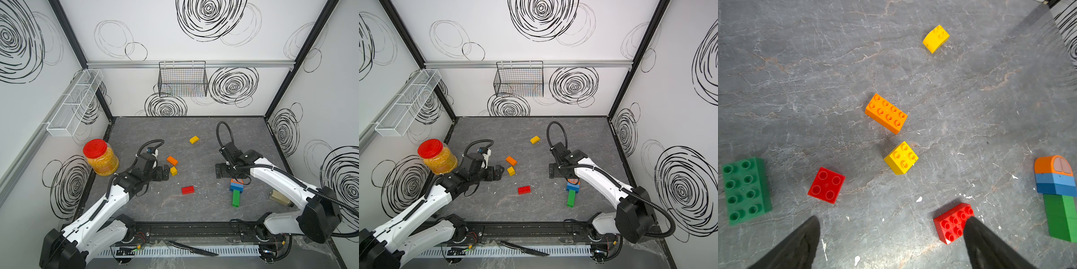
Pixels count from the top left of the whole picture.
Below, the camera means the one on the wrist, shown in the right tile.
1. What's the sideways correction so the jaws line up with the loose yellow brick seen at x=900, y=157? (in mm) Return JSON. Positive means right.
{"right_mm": 11}
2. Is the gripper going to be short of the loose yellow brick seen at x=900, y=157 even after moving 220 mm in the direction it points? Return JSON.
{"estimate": false}
